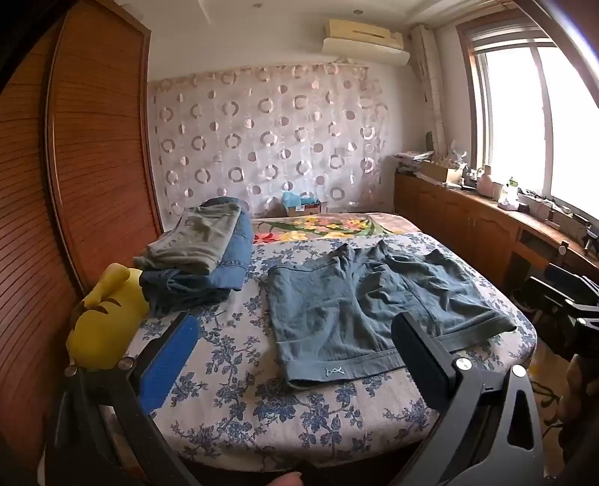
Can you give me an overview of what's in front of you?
I'm looking at a bedroom with a bed covered in a blue-and-white floral sheet, with a garment spread out on it and a stack of folded clothes to the left. A yellow plush toy sits beside the stack, near a reddish-brown slatted wooden door. At the back is a patterned curtain below an air conditioner, and on the right a cluttered wooden counter runs under a window.
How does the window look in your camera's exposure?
It's overexposed, so the outside is washed out to white.
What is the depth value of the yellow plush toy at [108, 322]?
0.41 m.
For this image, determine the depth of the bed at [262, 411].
0.20 m.
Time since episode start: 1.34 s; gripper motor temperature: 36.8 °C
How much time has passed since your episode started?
1.34 s
